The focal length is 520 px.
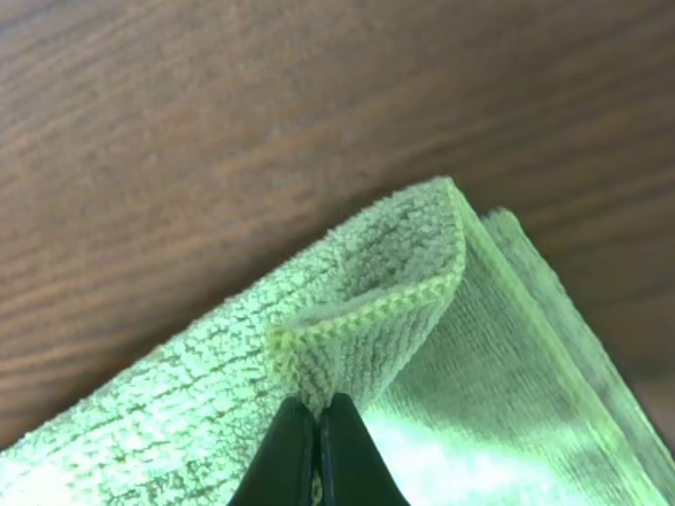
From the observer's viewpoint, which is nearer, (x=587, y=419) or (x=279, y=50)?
(x=587, y=419)

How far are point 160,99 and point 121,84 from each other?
0.054 feet

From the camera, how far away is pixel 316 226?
138 mm

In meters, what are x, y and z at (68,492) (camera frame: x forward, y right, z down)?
(0.155, -0.082, 0.073)

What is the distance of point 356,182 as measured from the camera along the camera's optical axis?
134 mm

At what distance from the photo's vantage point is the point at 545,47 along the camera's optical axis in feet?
0.395

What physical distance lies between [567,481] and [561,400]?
0.69 inches

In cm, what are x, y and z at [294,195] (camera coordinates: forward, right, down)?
(14.0, -1.2, -1.5)

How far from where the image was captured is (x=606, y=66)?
0.116 meters

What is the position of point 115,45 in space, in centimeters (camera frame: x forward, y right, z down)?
(16.1, -7.1, -6.6)

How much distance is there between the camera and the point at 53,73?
0.169 m

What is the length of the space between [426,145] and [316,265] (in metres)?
0.040

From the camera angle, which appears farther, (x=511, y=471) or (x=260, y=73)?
(x=260, y=73)

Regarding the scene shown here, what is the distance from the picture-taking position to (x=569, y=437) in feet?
0.375

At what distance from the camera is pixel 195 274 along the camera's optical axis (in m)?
0.149

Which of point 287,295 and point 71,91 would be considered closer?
point 287,295

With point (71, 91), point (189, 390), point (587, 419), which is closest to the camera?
point (587, 419)

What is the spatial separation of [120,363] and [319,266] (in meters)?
0.076

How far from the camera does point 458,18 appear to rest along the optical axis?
4.99 inches

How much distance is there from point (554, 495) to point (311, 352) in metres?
0.063

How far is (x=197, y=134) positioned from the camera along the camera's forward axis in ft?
0.492

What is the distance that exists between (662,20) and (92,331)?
0.171 meters

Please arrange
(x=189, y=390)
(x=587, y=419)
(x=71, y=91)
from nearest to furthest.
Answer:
(x=587, y=419)
(x=189, y=390)
(x=71, y=91)
